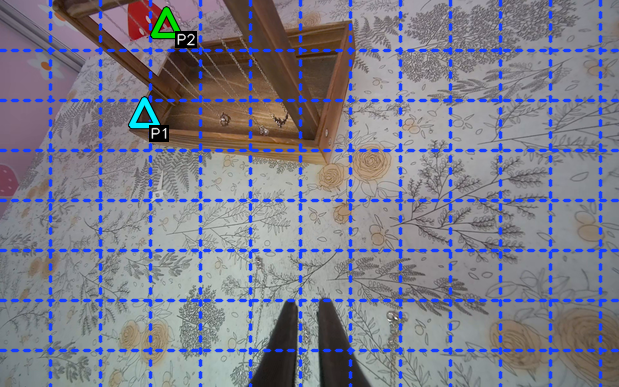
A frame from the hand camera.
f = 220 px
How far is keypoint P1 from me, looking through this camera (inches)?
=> About 12.1 in
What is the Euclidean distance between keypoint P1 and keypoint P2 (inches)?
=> About 13.3 in
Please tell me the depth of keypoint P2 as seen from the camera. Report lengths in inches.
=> About 19.7 in
